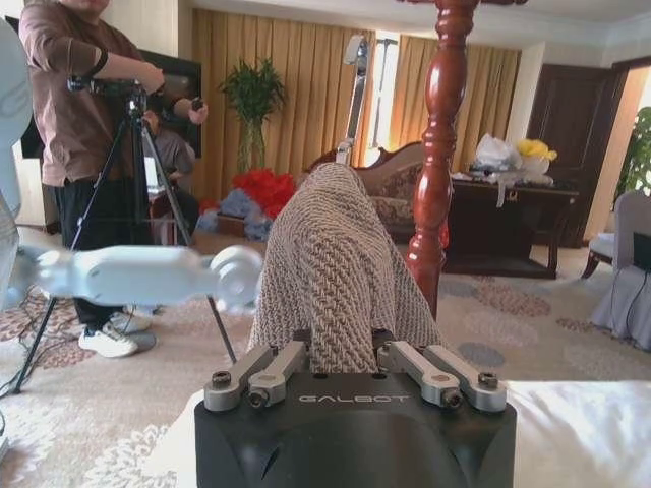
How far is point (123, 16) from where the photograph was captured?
3.937 metres

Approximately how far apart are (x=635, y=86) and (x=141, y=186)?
5.200 m

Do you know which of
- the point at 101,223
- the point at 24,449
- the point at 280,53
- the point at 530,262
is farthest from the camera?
the point at 280,53

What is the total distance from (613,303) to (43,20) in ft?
10.711

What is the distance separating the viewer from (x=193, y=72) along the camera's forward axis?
3845 mm

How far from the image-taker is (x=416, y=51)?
4.904m

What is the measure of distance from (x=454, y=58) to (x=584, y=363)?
6.854 ft

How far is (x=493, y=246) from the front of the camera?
3755 mm

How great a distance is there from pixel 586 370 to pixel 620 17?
404.1 centimetres

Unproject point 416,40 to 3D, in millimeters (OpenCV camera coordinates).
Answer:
(1176, -2549, 4868)

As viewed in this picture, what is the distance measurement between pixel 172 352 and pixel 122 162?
90.9 cm

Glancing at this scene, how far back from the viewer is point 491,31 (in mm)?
4284

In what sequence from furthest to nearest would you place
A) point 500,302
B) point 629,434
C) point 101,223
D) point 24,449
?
point 500,302
point 101,223
point 24,449
point 629,434

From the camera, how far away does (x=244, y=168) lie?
488.3 centimetres

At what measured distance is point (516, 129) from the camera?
4.711 metres

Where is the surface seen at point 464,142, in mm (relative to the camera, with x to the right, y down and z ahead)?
(1776, -1292, 4917)

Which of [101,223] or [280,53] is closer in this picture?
[101,223]

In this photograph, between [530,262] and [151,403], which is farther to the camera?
[530,262]

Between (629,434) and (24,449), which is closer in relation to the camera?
(629,434)

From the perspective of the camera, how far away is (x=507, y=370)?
6.732 feet

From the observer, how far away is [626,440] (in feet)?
2.147

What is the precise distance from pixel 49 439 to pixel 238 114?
159.57 inches

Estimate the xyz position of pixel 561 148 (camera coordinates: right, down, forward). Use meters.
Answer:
(2.771, -1.129, 4.539)
